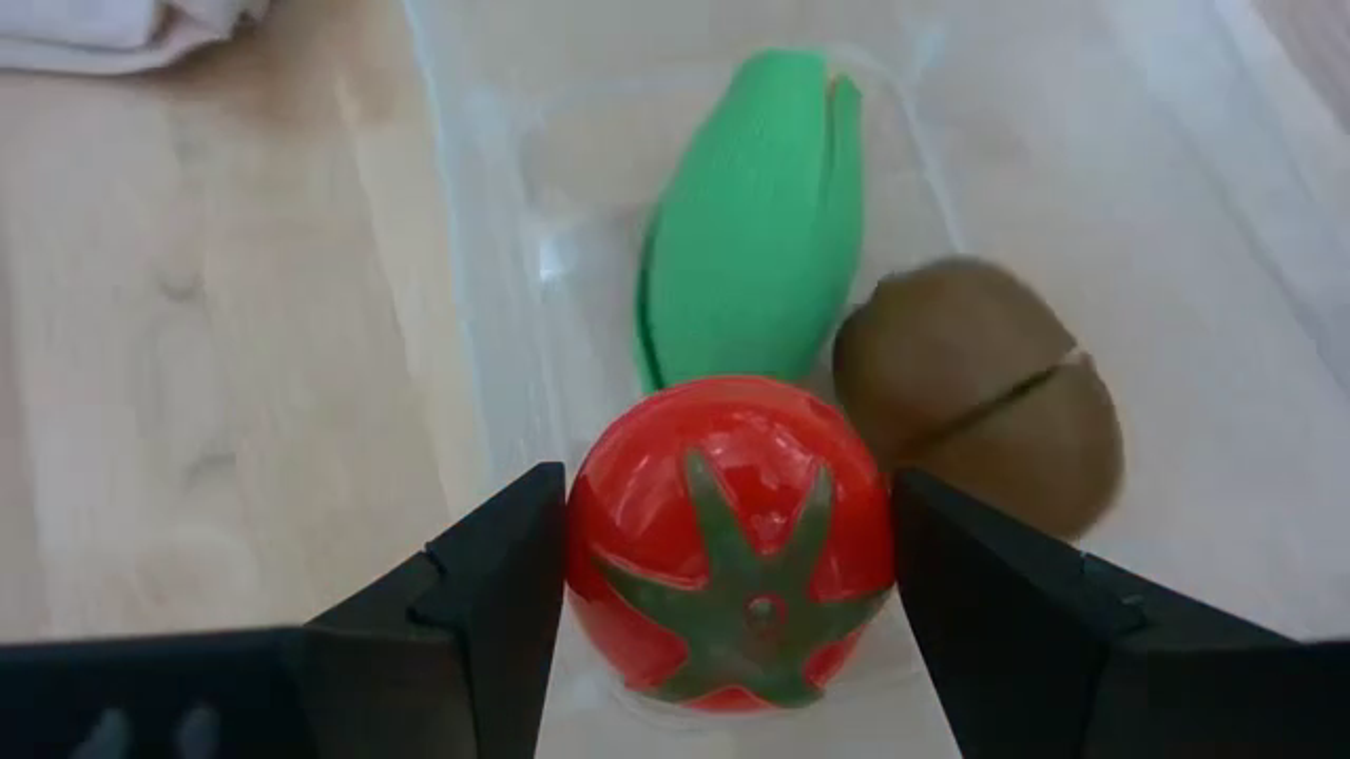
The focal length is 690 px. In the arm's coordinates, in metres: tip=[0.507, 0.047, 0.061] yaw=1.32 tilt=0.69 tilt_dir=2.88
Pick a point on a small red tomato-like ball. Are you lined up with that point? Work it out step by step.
Small red tomato-like ball: at (726, 540)
Going straight down, the gripper lands at: (743, 505)
Gap right in the picture ≈ -0.003 m
Gap up in the picture ≈ -0.007 m
Picture right, in the arm's axes = (cos(yaw), sin(yaw)) = (cos(1.32), sin(1.32)) = (0.248, 0.969)
Picture up, in the arm's axes = (-sin(yaw), cos(yaw)) = (-0.969, 0.248)
Move = gap right × picture right + gap up × picture up = -0.003 × (0.248, 0.969) + (-0.007) × (-0.969, 0.248) = (0.006, -0.005) m
Goal = tip + move = (0.507, 0.047) + (0.006, -0.005) = (0.513, 0.042) m
Length of the move = √(0.006² + (-0.005)²) = 0.008 m
Lined up (within 0.02 m)? 0.008 < 0.02, so yes
